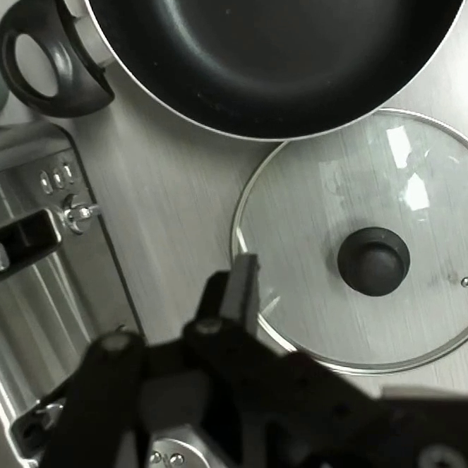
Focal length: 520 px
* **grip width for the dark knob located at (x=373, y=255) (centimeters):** 6
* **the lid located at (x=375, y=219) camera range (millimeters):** 464
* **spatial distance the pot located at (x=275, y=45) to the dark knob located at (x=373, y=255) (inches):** 8
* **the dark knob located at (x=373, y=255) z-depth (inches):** 17
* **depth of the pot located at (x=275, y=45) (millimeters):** 436
